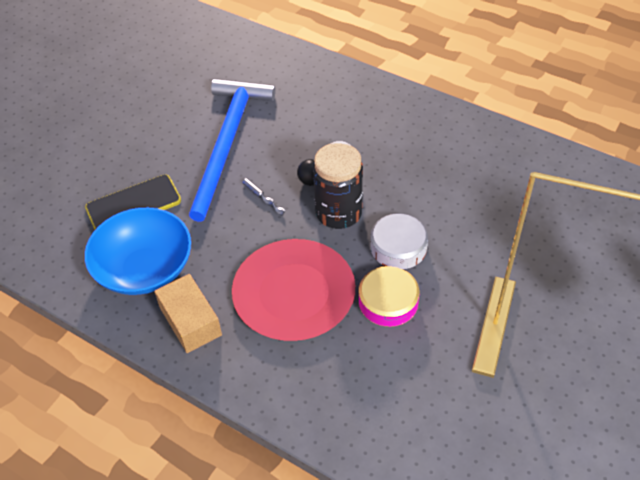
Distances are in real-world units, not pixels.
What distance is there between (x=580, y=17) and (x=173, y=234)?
2.094 m

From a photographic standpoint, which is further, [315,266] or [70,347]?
[70,347]

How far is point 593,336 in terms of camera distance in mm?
1136

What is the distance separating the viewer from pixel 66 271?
48.55 inches

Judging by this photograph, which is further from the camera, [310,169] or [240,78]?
[240,78]

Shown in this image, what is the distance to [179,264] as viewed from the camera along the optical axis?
121.5cm

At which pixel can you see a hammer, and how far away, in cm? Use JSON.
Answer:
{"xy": [226, 137], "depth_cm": 136.5}

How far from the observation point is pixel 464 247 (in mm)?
1239

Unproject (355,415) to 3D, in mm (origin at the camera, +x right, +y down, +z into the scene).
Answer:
(47, 230, 1073)

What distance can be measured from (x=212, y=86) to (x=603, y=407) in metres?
0.834

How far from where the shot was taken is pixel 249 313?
1162 millimetres

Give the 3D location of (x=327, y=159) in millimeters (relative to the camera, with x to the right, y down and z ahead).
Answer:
(11, -117, 1190)

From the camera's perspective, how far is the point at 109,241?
48.83 inches

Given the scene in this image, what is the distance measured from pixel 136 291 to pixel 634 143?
71.30 inches

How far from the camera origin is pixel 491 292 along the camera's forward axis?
1.174 metres

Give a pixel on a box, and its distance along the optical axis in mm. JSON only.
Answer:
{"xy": [188, 313], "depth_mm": 1126}

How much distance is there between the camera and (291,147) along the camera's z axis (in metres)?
1.380

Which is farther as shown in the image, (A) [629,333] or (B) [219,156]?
(B) [219,156]

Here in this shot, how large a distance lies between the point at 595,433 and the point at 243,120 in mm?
765
